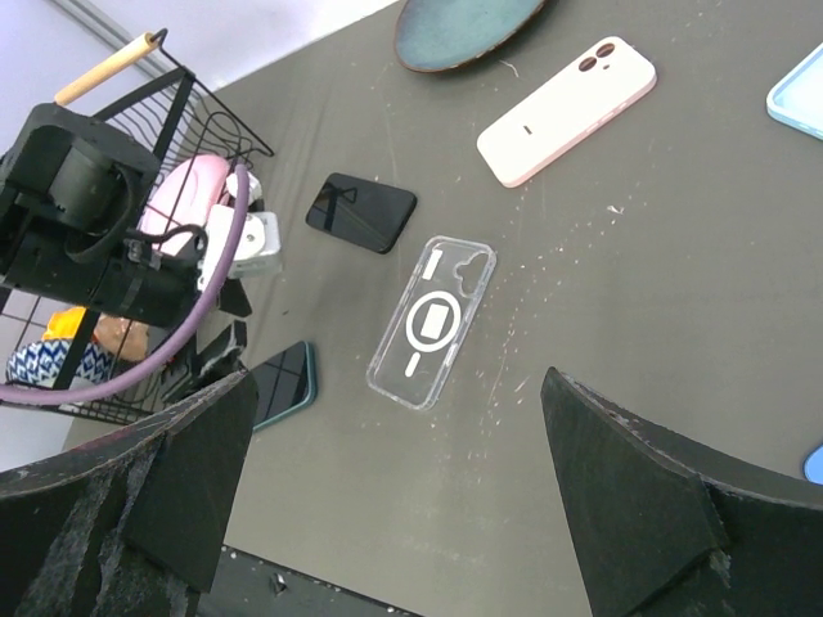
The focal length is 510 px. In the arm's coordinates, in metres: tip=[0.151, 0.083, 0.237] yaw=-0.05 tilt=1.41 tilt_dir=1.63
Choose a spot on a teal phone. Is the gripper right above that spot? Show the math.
Teal phone: pixel (287, 375)
Where the gripper would land: (604, 490)
Gap right in the picture ≈ -0.290 m
Gap up in the picture ≈ 0.138 m
Picture right, in the arm's axes = (cos(yaw), sin(yaw)) = (cos(-0.05), sin(-0.05)) = (0.999, -0.050)
Picture up, in the arm's axes = (-sin(yaw), cos(yaw)) = (0.050, 0.999)
Move = gap right × picture right + gap up × picture up = -0.290 × (0.999, -0.050) + 0.138 × (0.050, 0.999) = (-0.283, 0.152) m
New position = tip + move = (0.151, 0.083) + (-0.283, 0.152) = (-0.132, 0.235) m
Length of the move = √((-0.283)² + 0.152²) = 0.321 m
Lined up (within 0.02 m)? 0.321 ≥ 0.02, so no
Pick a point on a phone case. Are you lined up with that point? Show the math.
Phone case: pixel (409, 366)
Where the gripper would land: (604, 490)
Gap right in the picture ≈ -0.145 m
Gap up in the picture ≈ 0.117 m
Picture right, in the arm's axes = (cos(yaw), sin(yaw)) = (cos(-0.05), sin(-0.05)) = (0.999, -0.050)
Picture up, in the arm's axes = (-sin(yaw), cos(yaw)) = (0.050, 0.999)
Move = gap right × picture right + gap up × picture up = -0.145 × (0.999, -0.050) + 0.117 × (0.050, 0.999) = (-0.139, 0.124) m
New position = tip + move = (0.151, 0.083) + (-0.139, 0.124) = (0.012, 0.207) m
Length of the move = √((-0.139)² + 0.124²) = 0.186 m
Lined up (within 0.02 m)? 0.186 ≥ 0.02, so no
